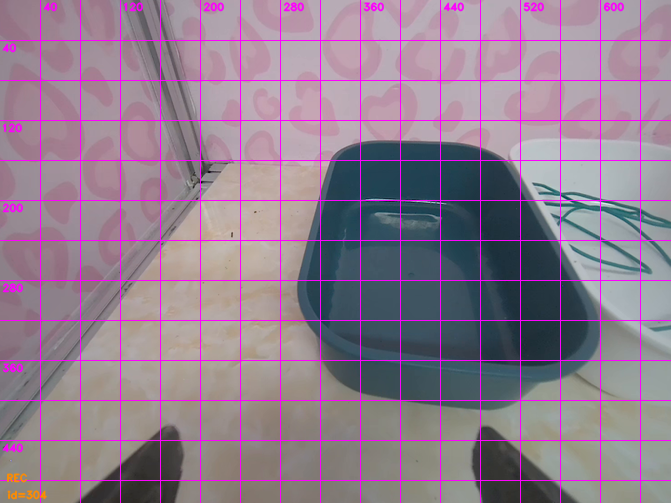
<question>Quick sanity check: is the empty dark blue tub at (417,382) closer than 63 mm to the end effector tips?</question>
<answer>nope</answer>
